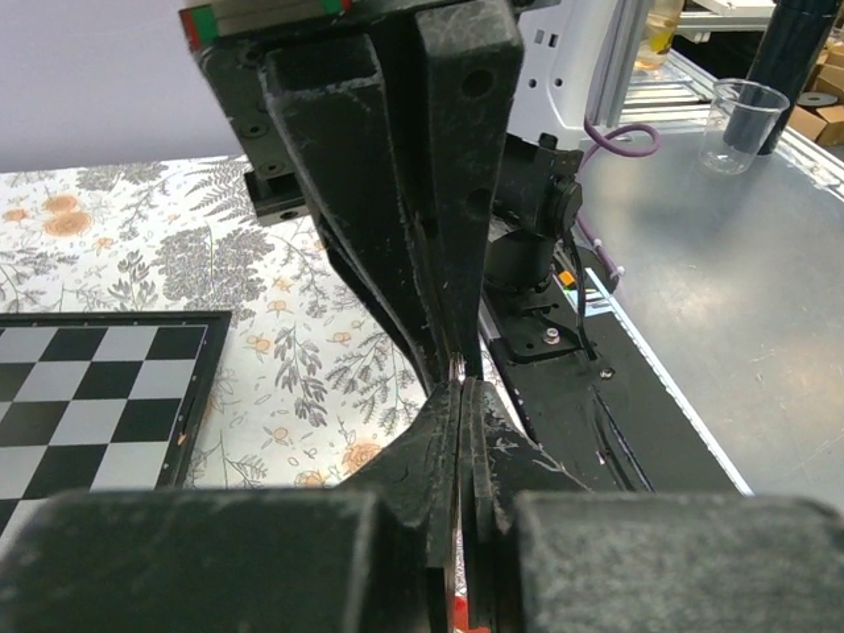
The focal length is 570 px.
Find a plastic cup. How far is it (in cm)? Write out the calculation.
Pixel: (747, 108)
Opposite edges: (735, 174), (754, 82)
Span in pixels = sqrt((754 - 735)^2 + (174 - 82)^2) = 94 px
True span ≈ 11.1 cm
Depth = focal length * true span / span in pixels = 570 * 11.1 / 94 = 67.3 cm
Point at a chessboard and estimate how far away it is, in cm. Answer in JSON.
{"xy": [60, 396], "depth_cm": 37.6}
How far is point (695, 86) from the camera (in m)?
0.933
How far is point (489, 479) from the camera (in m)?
0.082
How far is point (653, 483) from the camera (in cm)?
38.4
